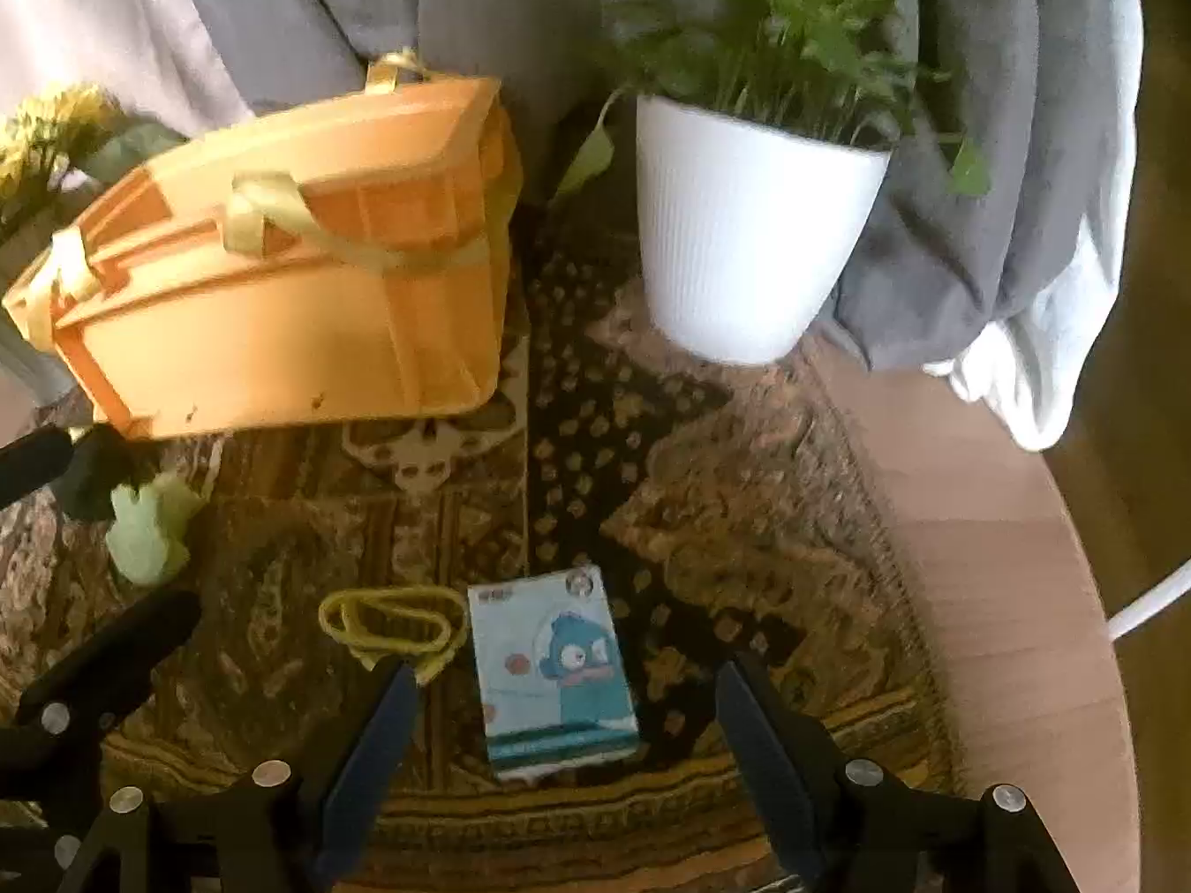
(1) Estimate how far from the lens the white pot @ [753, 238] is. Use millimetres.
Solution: The camera is 234 mm from the white pot @ [753, 238].
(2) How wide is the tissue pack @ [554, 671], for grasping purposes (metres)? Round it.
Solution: My estimate is 0.05 m.
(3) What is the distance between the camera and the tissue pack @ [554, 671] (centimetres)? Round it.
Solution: 19 cm, roughly.
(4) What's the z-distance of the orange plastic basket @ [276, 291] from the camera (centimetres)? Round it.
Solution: 21 cm.
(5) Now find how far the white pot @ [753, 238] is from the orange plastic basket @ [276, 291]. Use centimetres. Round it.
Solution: It comes to 23 cm.
